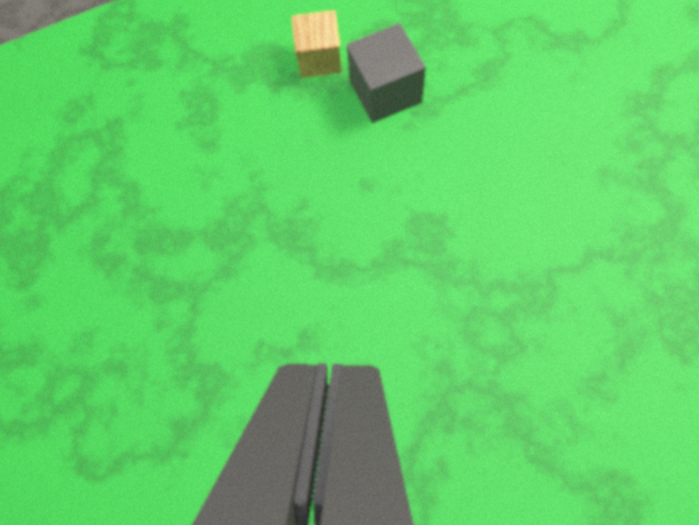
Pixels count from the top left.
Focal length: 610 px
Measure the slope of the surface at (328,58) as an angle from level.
90°.
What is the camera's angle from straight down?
20°.
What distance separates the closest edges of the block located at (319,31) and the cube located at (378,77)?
8mm.
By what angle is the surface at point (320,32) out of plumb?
90°.
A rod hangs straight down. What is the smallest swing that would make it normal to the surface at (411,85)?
90°.
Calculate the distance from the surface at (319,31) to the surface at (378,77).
60mm.
